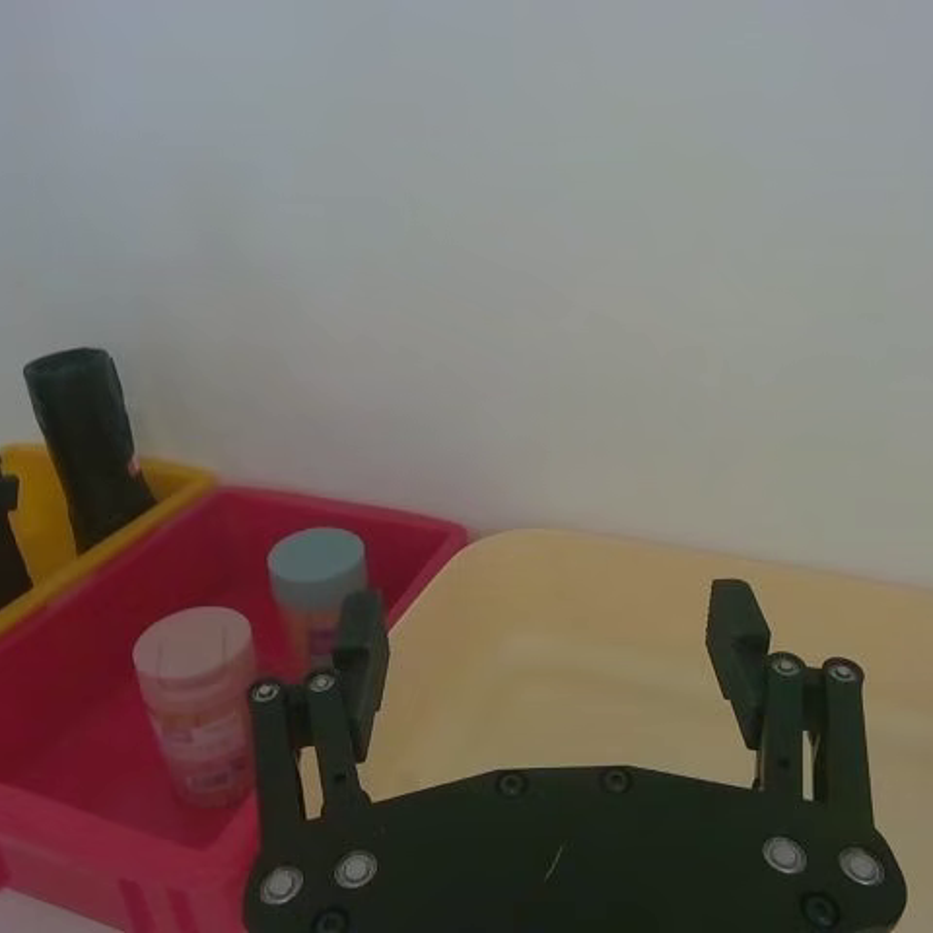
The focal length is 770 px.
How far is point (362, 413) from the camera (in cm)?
46.0
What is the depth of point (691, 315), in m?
0.370
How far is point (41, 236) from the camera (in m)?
0.481
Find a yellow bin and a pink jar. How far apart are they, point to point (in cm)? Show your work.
Yellow bin: at (39, 519), depth ≈ 51.2 cm
Pink jar: at (195, 656), depth ≈ 32.6 cm
Difference in the image plane ≈ 19.0 cm
Depth difference = 51.2 - 32.6 = 18.6 cm
Distance = √(difference in the image plane² + depth difference²) = √(19.0² + 18.6²) = 26.6 cm
